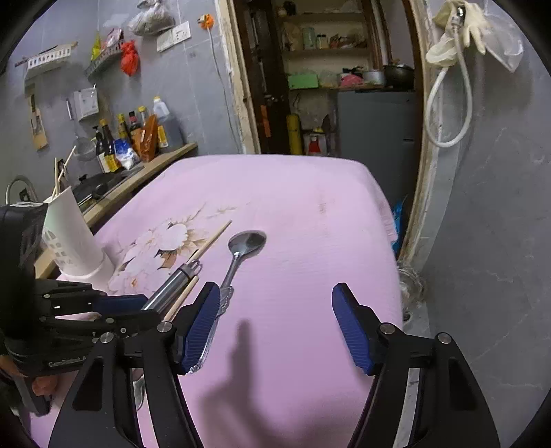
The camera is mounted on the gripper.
camera to the spot at pixel (231, 312) longer than camera to the spot at pixel (259, 356)? Format: JSON
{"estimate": true}
camera to the spot at pixel (398, 296) distance pls
(in centimetres) Format: JSON
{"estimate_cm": 15.1}
Find a steel handle. Give the pixel, then the depth in centimetres. Format: JSON
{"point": [173, 288], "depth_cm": 18.3}
At which pixel can you see a spoon, and how far away, in centimetres? Format: JSON
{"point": [241, 250], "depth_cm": 22.1}
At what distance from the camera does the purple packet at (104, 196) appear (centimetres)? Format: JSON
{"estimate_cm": null}
